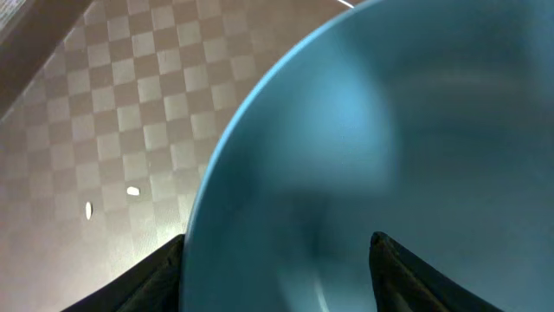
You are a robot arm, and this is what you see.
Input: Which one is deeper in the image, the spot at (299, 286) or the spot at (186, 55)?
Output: spot at (186, 55)
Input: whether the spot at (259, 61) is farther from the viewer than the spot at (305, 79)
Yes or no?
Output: Yes
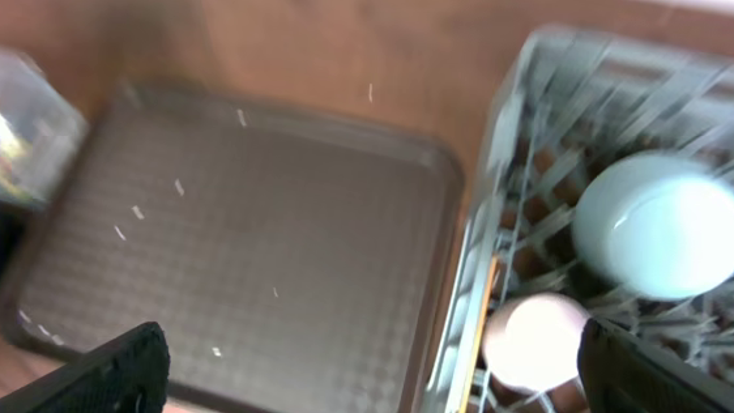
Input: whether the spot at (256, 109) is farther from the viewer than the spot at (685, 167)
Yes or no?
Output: Yes
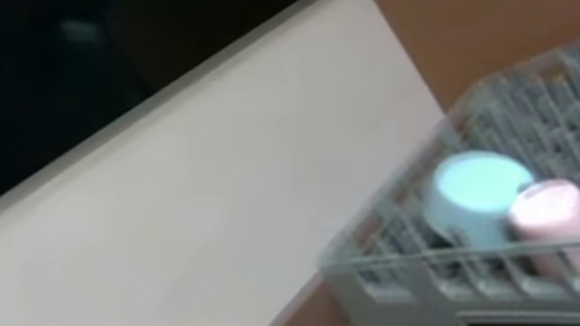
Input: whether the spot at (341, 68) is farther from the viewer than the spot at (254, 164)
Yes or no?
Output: Yes
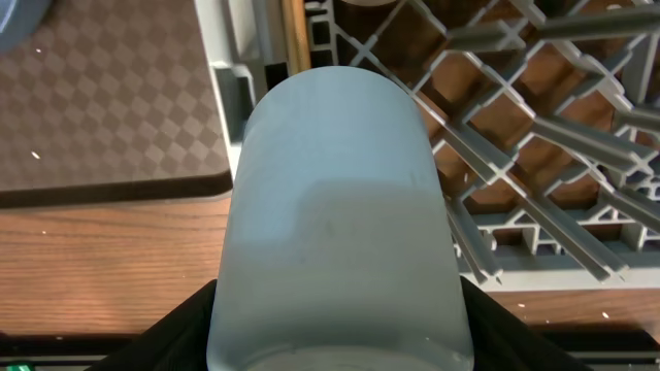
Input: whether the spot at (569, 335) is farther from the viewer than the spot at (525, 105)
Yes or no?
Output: Yes
